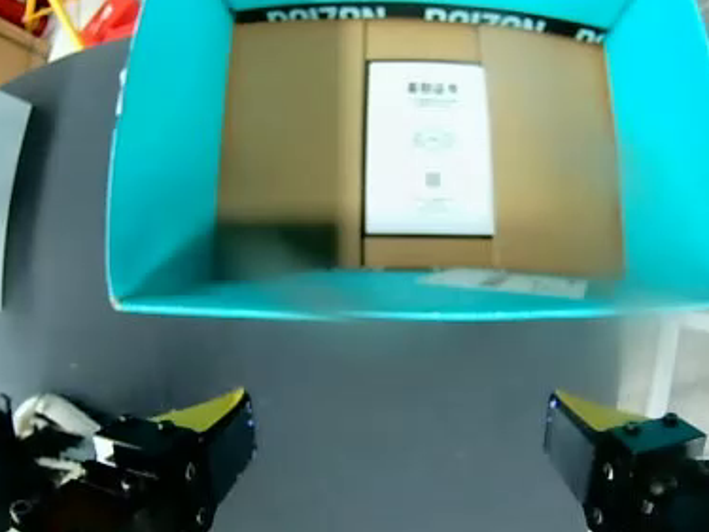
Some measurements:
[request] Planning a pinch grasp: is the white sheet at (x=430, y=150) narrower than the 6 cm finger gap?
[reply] no
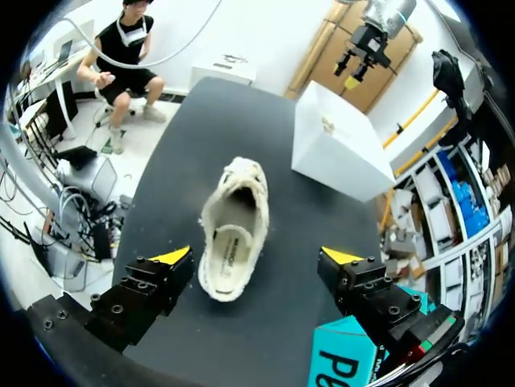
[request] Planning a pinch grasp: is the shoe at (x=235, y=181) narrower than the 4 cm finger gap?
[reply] no
